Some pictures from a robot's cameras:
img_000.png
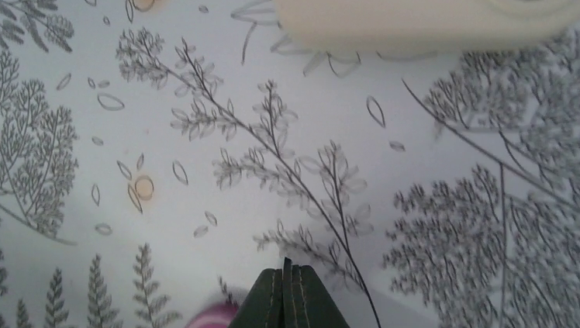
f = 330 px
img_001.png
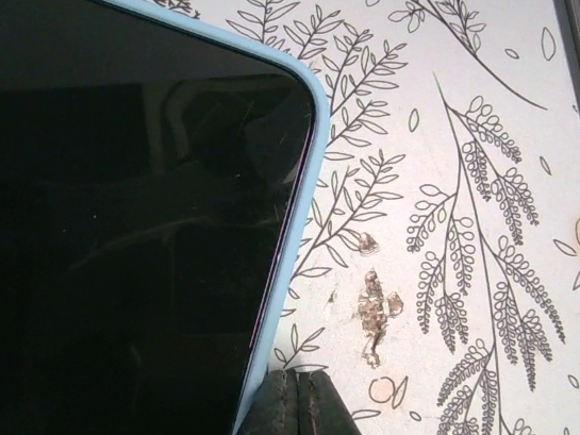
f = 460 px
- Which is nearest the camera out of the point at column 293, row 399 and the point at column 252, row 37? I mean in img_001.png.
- Between the point at column 293, row 399 and the point at column 252, row 37, the one that comes first in depth is the point at column 293, row 399.
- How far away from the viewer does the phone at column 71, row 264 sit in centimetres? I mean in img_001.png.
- The phone at column 71, row 264 lies at roughly 9.2 cm from the camera.
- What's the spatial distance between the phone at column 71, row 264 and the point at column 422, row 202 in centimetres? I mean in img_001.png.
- Between the phone at column 71, row 264 and the point at column 422, row 202, the distance is 7.9 cm.
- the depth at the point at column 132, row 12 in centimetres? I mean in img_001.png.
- The depth of the point at column 132, row 12 is 10.0 cm.
